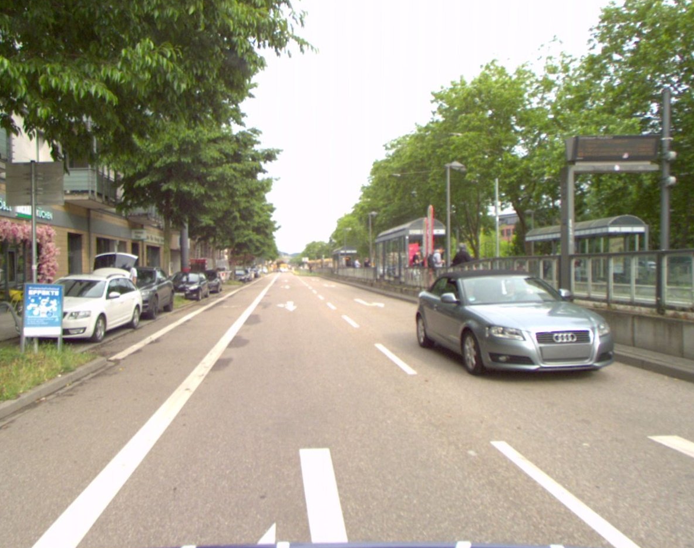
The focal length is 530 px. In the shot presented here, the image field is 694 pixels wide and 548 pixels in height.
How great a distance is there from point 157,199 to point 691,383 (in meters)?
20.2

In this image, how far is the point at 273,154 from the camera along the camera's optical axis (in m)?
23.3

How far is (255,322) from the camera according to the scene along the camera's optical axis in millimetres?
16160

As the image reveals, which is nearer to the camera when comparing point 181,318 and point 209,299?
point 181,318

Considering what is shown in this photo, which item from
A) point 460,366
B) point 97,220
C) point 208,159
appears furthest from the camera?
point 97,220

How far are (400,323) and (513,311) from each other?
6914mm

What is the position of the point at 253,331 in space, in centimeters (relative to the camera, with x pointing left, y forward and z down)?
(258, 1395, 151)

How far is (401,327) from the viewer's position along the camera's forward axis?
46.4 feet

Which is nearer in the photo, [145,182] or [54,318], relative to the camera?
[54,318]

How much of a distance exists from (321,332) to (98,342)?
5.29 m

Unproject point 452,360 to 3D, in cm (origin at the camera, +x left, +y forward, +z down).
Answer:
(-150, 827, 129)

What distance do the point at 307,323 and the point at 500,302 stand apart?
7293mm

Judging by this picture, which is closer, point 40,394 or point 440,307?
point 40,394

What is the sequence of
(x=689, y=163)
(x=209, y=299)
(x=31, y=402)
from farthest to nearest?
(x=689, y=163)
(x=209, y=299)
(x=31, y=402)

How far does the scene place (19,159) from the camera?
1695 centimetres

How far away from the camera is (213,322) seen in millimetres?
16311

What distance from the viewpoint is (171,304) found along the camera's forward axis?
61.8 feet

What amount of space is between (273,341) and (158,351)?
8.49ft

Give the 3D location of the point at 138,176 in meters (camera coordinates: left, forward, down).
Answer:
(9.03, 21.90, -4.14)

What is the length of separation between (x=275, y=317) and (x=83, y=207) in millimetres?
11194

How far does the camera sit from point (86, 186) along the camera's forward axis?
2016cm

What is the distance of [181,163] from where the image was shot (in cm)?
2190

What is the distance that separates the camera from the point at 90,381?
26.2 ft
